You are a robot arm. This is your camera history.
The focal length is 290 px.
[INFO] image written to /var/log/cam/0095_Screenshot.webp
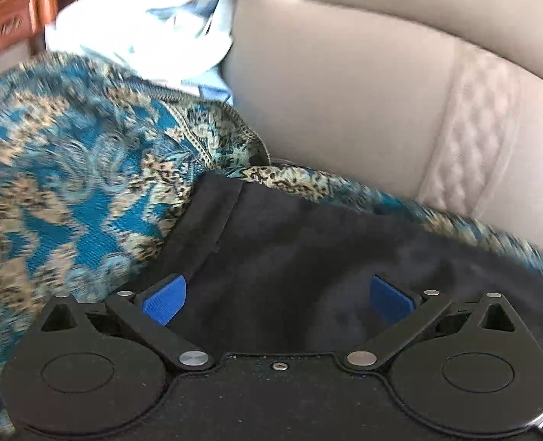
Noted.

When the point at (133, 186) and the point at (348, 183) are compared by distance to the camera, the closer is the point at (133, 186).
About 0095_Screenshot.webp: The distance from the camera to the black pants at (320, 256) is 27 cm.
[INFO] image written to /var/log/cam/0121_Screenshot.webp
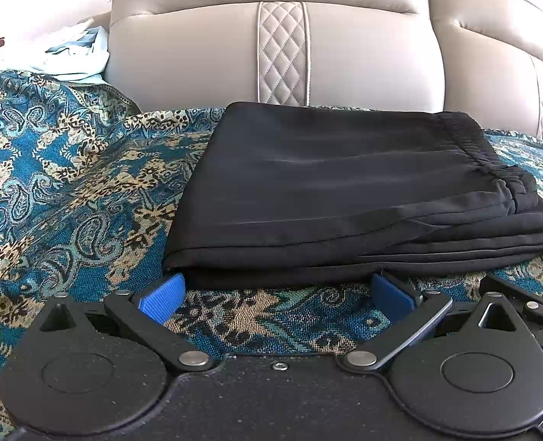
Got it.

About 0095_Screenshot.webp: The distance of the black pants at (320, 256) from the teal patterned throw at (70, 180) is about 24 cm.
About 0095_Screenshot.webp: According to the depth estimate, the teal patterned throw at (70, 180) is 20 cm from the camera.
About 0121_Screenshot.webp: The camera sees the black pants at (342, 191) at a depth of 19 cm.
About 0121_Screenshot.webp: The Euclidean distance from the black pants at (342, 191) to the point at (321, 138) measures 10 cm.
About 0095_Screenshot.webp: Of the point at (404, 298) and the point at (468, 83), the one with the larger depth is the point at (468, 83).
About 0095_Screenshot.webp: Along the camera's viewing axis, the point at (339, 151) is 32 cm out.
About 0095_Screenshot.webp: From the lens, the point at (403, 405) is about 4 cm away.
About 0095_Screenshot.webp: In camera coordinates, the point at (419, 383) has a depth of 5 cm.
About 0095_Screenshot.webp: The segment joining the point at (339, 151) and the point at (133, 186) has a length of 23 cm.
